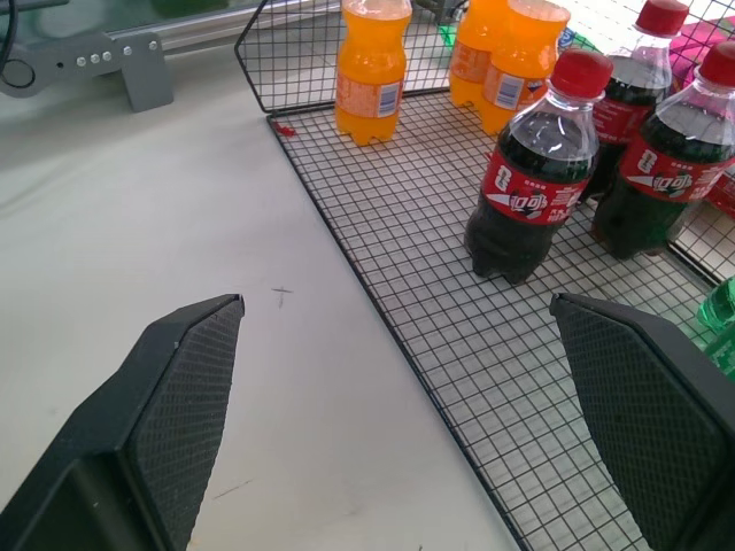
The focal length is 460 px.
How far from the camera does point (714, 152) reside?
28.4 centimetres

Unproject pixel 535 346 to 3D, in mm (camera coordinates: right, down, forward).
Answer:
(116, 49, 305)

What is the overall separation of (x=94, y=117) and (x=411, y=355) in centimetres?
37.9

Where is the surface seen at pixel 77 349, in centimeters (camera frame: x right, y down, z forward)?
(-17.3, 4.6, 27.1)

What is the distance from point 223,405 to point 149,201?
0.319 m

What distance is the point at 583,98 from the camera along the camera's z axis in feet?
0.794

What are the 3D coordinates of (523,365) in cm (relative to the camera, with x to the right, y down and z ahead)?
(10.4, 6.0, 29.4)

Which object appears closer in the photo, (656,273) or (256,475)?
(256,475)

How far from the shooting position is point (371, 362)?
0.286 meters

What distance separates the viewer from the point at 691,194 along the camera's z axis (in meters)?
0.306

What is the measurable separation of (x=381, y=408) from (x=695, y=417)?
21.7 centimetres

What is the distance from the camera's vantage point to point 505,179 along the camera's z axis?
0.277 metres

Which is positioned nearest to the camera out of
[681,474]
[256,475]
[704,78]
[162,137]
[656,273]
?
[681,474]

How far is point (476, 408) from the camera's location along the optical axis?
272 mm

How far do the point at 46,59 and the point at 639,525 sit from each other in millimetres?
475

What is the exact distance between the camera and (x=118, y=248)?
326mm

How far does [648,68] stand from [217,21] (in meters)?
0.384

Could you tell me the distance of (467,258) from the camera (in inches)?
13.91

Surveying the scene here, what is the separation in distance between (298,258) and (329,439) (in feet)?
0.448

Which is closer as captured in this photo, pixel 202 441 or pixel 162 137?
pixel 202 441

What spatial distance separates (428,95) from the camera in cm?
51.8

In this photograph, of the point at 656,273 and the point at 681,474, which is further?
the point at 656,273

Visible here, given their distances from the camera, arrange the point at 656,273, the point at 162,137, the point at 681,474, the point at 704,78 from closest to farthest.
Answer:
1. the point at 681,474
2. the point at 704,78
3. the point at 656,273
4. the point at 162,137
